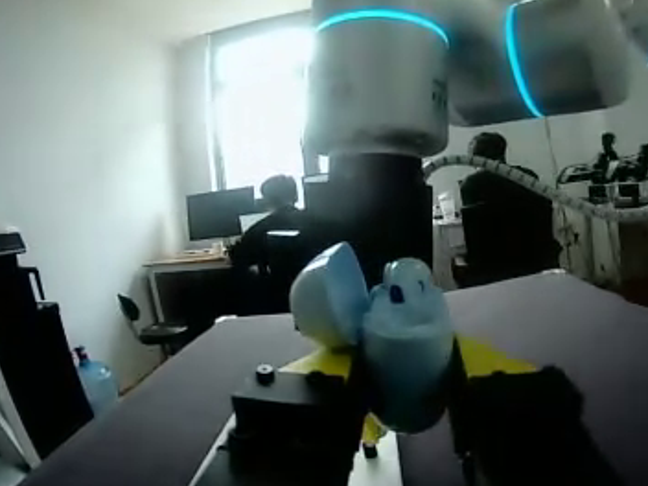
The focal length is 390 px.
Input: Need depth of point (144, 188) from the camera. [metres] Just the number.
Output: 2.598
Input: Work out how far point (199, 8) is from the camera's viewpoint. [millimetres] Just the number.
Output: 2435
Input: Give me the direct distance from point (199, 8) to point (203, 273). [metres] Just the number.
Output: 1.923
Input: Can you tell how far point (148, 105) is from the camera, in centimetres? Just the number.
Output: 264.8
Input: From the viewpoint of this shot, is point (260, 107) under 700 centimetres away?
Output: yes
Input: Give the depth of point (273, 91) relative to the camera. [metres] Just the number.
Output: 2.915
